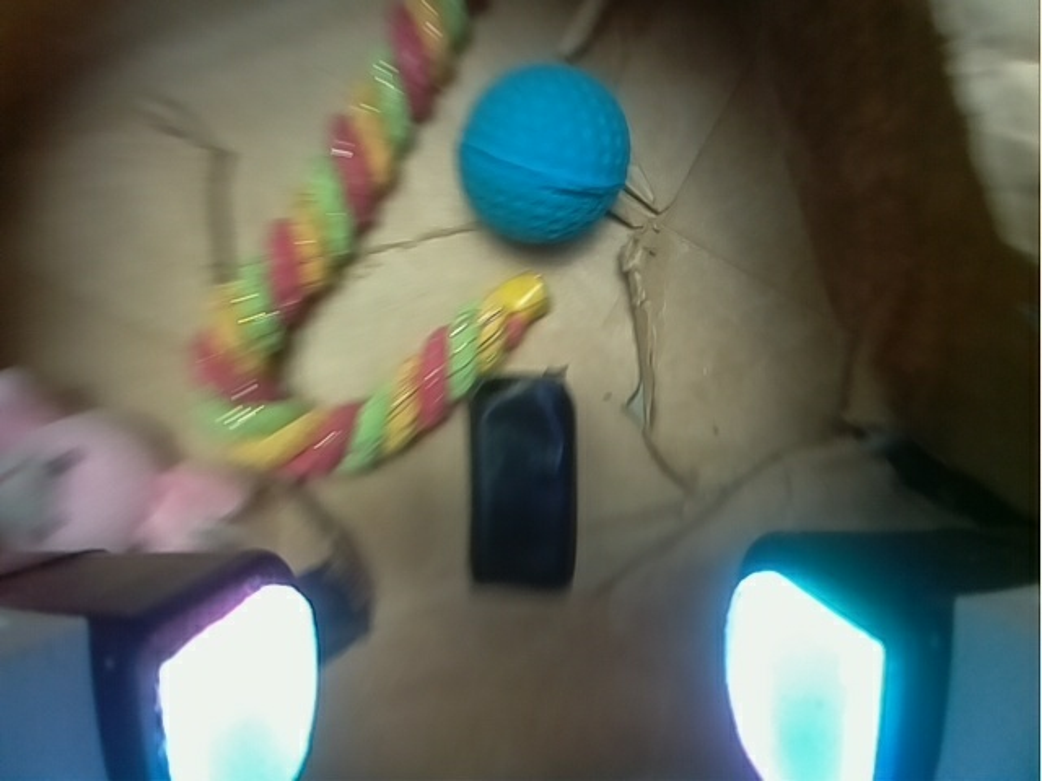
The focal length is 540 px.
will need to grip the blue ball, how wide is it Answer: The blue ball: about 1.5 in.
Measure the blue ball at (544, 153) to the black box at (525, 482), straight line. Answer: They're about 2.8 in apart.
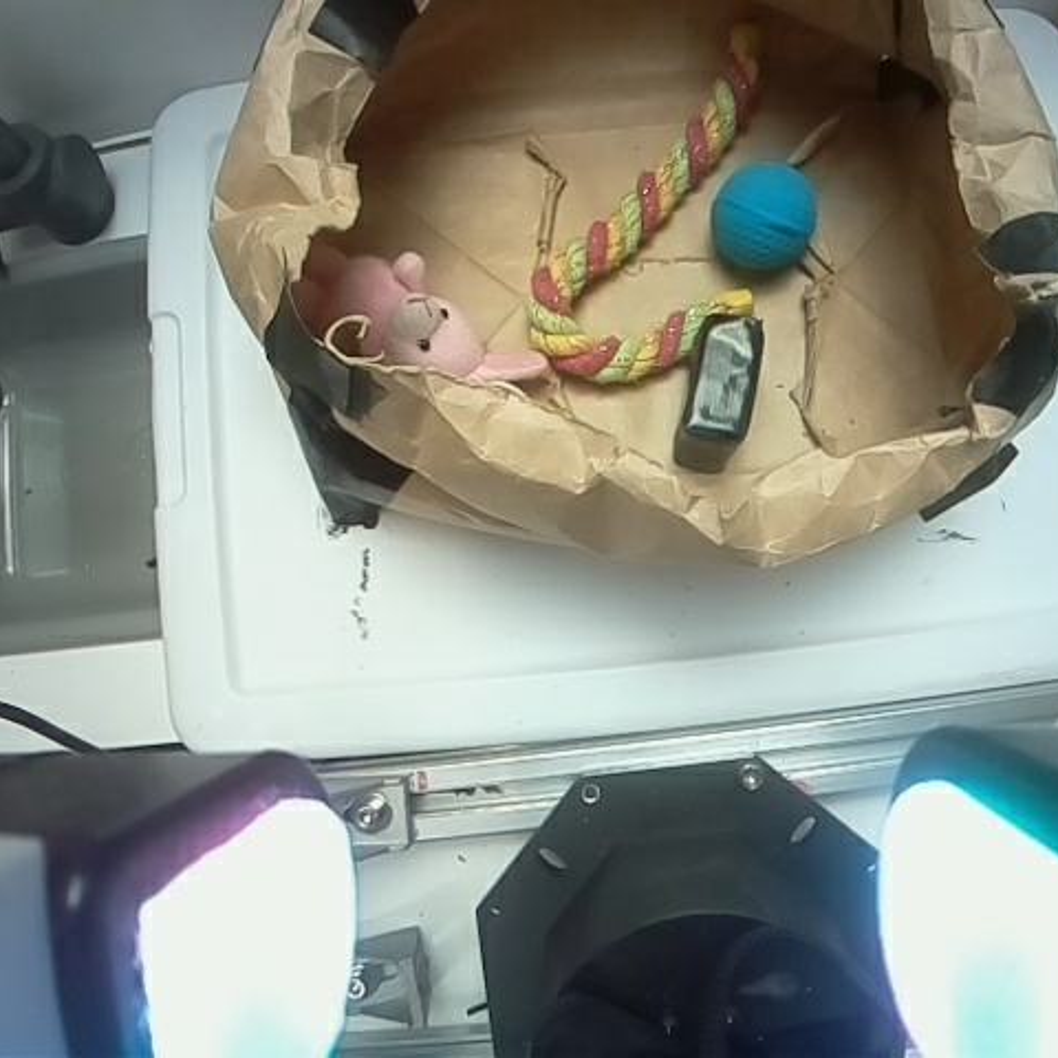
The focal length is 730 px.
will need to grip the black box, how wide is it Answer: The black box: about 0.9 in.
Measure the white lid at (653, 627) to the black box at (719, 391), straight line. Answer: They're about 3.7 in apart.
